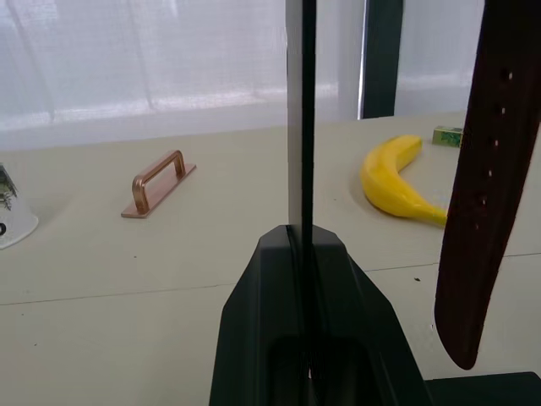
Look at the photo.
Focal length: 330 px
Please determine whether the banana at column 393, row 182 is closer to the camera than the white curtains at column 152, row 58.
Yes
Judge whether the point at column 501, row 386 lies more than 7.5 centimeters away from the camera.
Yes
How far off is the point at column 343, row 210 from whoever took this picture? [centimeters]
30.6 centimeters
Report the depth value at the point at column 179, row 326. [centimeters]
20.0 centimeters
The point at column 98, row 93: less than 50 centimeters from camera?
No
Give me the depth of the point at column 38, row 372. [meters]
0.180 meters
